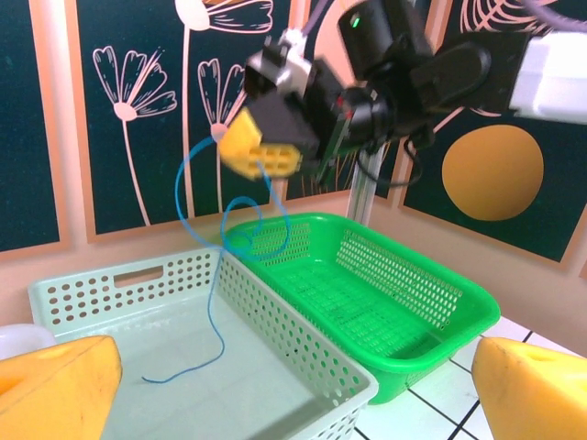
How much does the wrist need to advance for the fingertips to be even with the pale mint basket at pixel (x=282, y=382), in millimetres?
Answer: 235 mm.
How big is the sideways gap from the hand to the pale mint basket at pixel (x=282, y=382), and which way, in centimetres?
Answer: 1.5 cm to the left or so.
